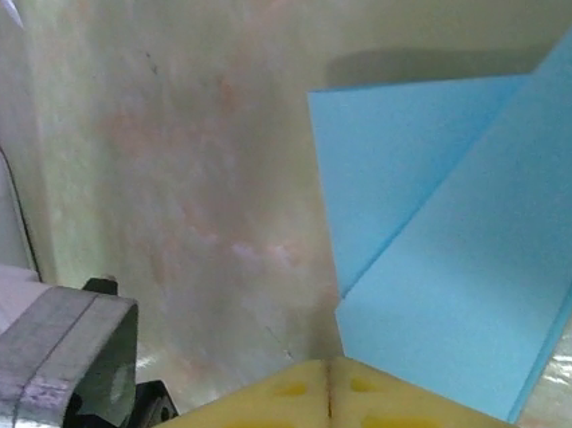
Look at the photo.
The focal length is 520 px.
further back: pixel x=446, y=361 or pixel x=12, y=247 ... Pixel x=12, y=247.
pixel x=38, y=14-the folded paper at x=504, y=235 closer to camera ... The folded paper at x=504, y=235.
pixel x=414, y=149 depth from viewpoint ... 119 mm.
